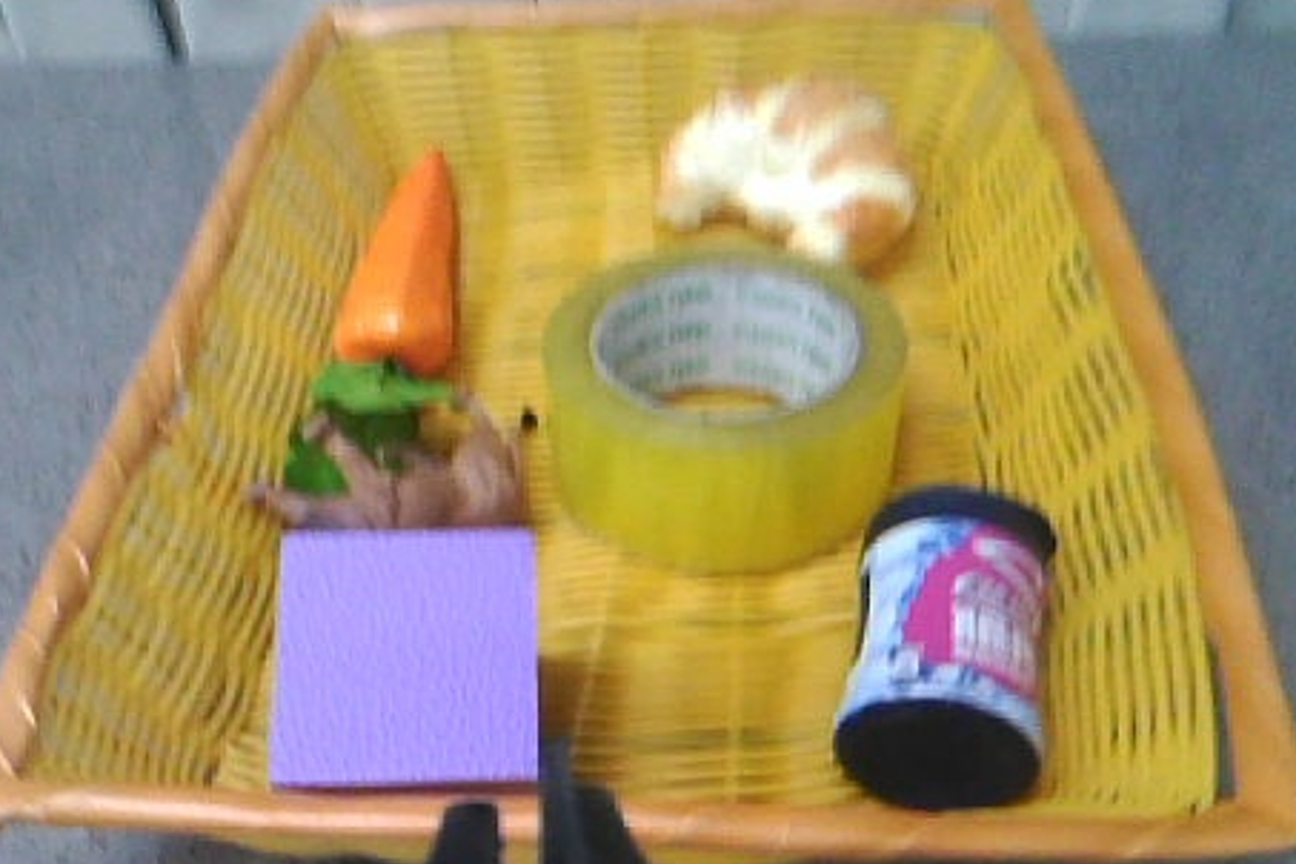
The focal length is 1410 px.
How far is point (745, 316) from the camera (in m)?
0.464
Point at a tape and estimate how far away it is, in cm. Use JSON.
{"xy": [759, 487], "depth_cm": 39.7}
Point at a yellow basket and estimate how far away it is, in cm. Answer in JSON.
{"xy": [690, 688], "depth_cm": 39.1}
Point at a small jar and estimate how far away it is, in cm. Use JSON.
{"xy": [936, 730], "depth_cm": 32.7}
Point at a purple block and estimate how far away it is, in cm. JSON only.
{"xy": [410, 630], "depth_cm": 32.2}
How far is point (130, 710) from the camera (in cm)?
35.9
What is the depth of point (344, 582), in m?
0.326
